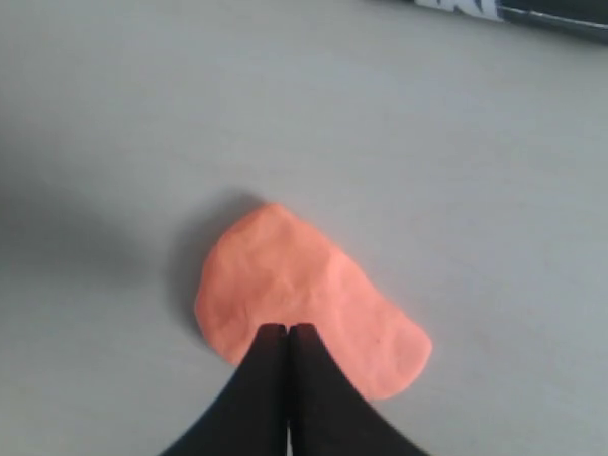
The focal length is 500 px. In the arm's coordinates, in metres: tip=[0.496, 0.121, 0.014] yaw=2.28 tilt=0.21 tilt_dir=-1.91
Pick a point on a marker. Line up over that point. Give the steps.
Marker: pixel (578, 17)
Going straight down, the gripper lands at: (296, 323)
Offset right in the picture: about 0.070 m
Offset up in the picture: about 0.086 m
Picture right, in the arm's axes = (cos(yaw), sin(yaw)) = (cos(2.28), sin(2.28)) = (-0.651, 0.759)
Picture up, in the arm's axes = (-sin(yaw), cos(yaw)) = (-0.759, -0.651)
Move = offset right * picture right + offset up * picture up = 0.070 * (-0.651, 0.759) + 0.086 * (-0.759, -0.651) = (-0.111, -0.003) m
Goal = tip + move = (0.496, 0.121) + (-0.111, -0.003) = (0.385, 0.118) m
Length of the move = sqrt((-0.111)^2 + (-0.003)^2) = 0.111 m
Lined up before moving (within 0.02 m)? 0.111 >= 0.02, so no
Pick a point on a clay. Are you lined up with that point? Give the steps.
Clay: pixel (272, 269)
Going straight down, the gripper lands at: (296, 323)
Offset right in the picture: about -0.008 m
Offset up in the picture: about 0.015 m
Picture right, in the arm's axes = (cos(yaw), sin(yaw)) = (cos(2.28), sin(2.28)) = (-0.651, 0.759)
Picture up, in the arm's axes = (-sin(yaw), cos(yaw)) = (-0.759, -0.651)
Move = offset right * picture right + offset up * picture up = -0.008 * (-0.651, 0.759) + 0.015 * (-0.759, -0.651) = (-0.006, -0.016) m
Goal = tip + move = (0.496, 0.121) + (-0.006, -0.016) = (0.490, 0.105) m
Length of the move = sqrt((-0.006)^2 + (-0.016)^2) = 0.017 m
Lined up (within 0.02 m)? 0.017 < 0.02, so yes
